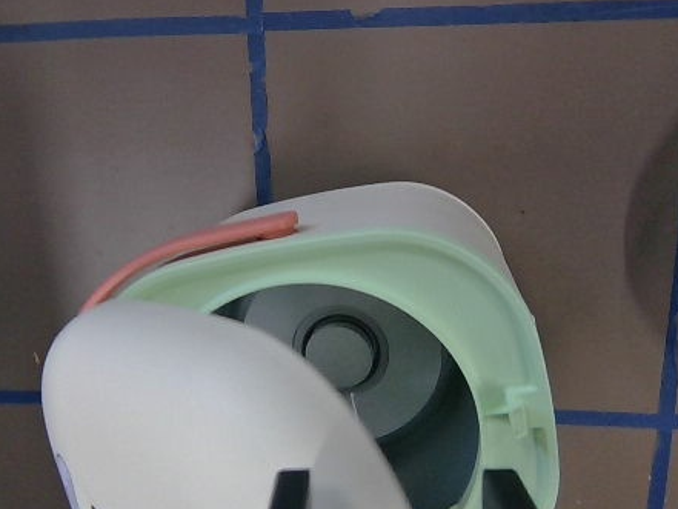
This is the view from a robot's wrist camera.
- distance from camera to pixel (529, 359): 264 mm.
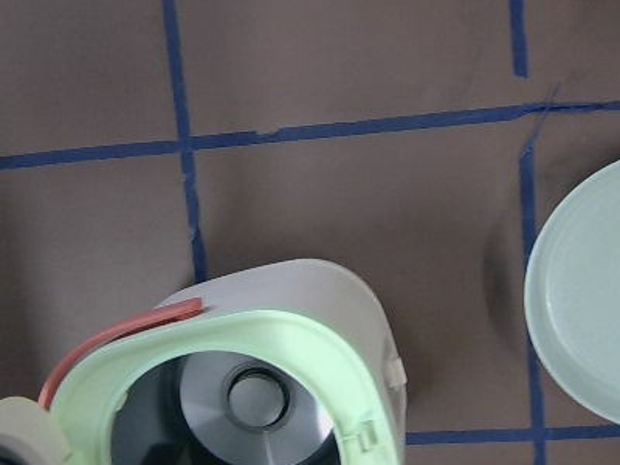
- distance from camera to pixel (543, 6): 467 mm.
